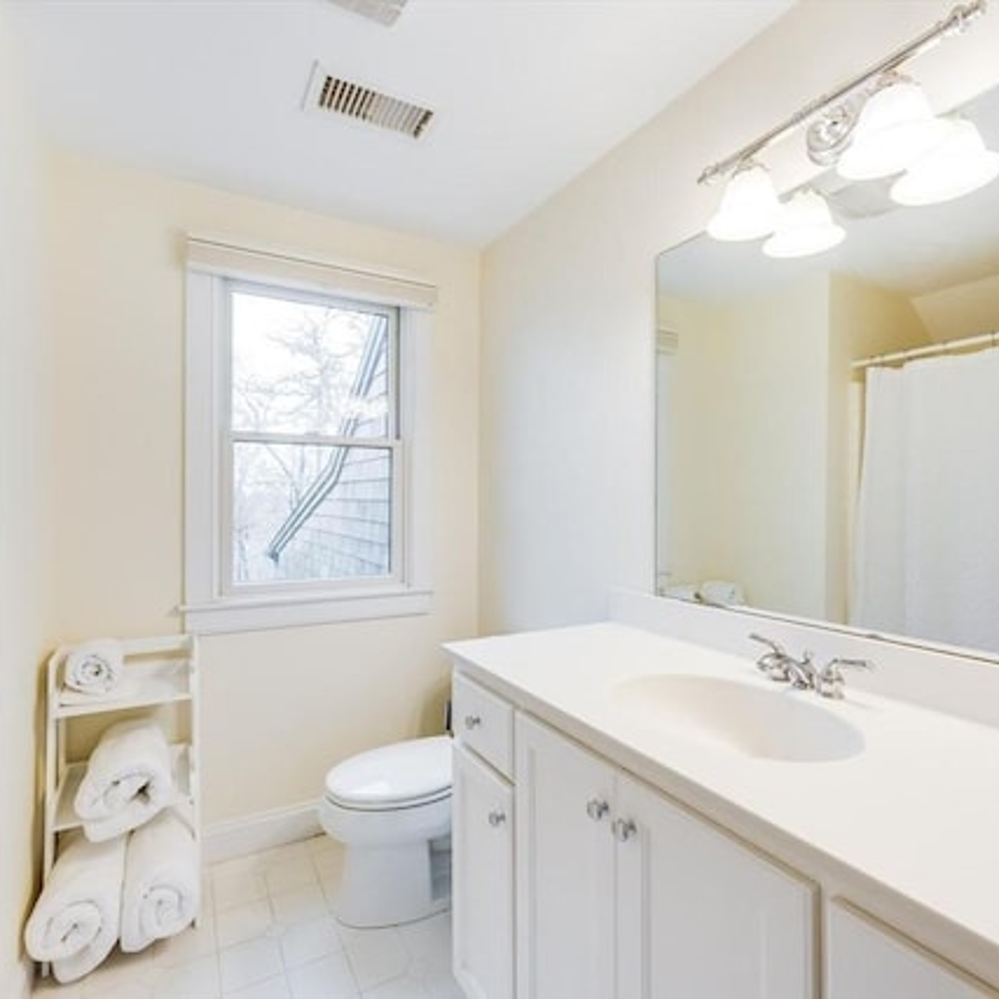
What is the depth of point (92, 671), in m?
1.68
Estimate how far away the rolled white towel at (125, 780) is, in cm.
157.6
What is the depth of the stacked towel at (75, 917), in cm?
145.5
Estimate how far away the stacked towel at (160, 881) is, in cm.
153.2
